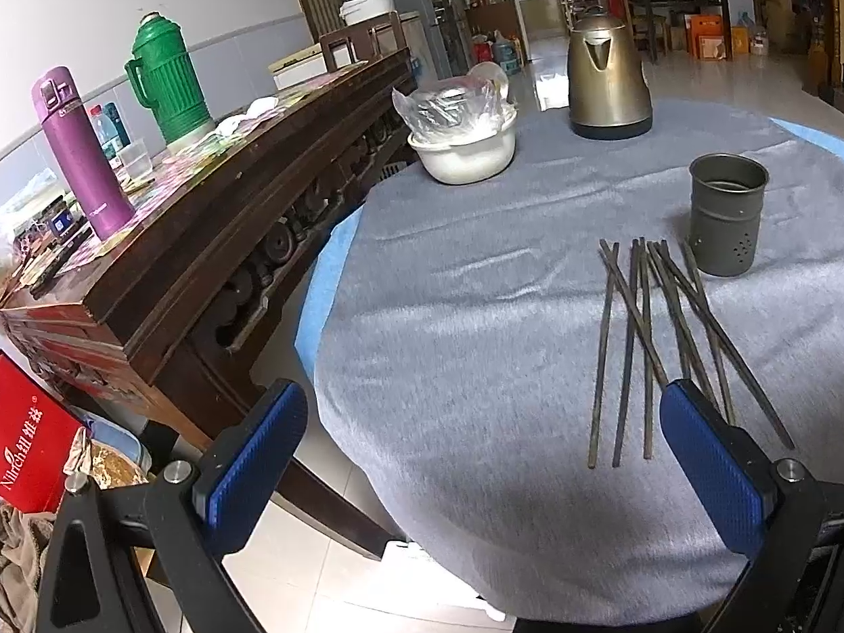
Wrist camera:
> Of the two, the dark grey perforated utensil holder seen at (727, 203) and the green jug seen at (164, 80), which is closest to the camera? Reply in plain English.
Of the dark grey perforated utensil holder seen at (727, 203) and the green jug seen at (164, 80), nearest the camera position is the dark grey perforated utensil holder.
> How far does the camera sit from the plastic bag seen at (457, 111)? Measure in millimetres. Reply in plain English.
Looking through the camera, the plastic bag seen at (457, 111) is about 583 millimetres away.
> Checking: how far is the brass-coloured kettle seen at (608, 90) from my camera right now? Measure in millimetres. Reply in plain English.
Along the camera's viewing axis, the brass-coloured kettle seen at (608, 90) is 632 millimetres out.
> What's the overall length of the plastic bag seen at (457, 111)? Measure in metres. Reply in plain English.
The estimated length of the plastic bag seen at (457, 111) is 0.153 metres.
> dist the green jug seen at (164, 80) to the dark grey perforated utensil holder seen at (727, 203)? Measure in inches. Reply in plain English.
The Euclidean distance from the green jug seen at (164, 80) to the dark grey perforated utensil holder seen at (727, 203) measures 39.0 inches.
